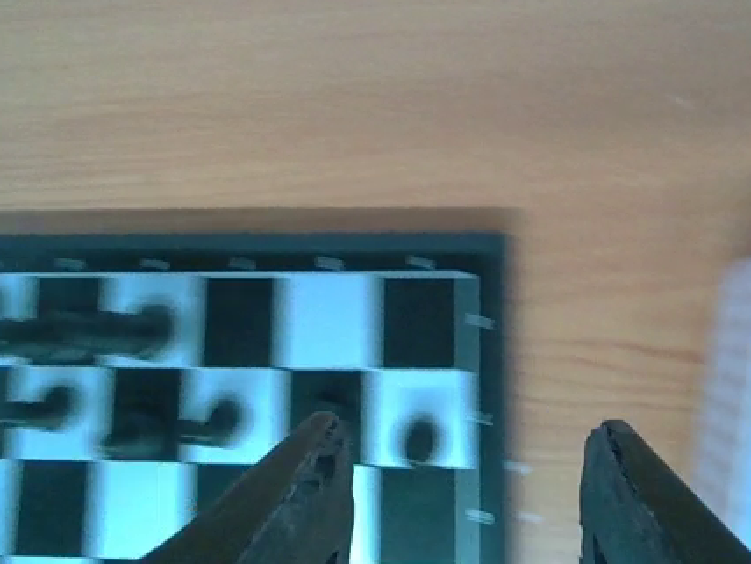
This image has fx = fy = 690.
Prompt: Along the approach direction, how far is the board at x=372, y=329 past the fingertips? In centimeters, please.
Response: 11.9 centimeters along the approach axis.

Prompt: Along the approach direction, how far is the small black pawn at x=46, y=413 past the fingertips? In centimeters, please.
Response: 10.1 centimeters along the approach axis.

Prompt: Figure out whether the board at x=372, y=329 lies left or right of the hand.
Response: That's left.

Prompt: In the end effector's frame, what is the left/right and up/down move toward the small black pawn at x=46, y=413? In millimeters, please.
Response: Go 145 millimeters left and 94 millimeters down.

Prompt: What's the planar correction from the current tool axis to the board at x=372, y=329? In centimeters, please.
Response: Move the gripper 3.4 centimeters left and 7.0 centimeters down.

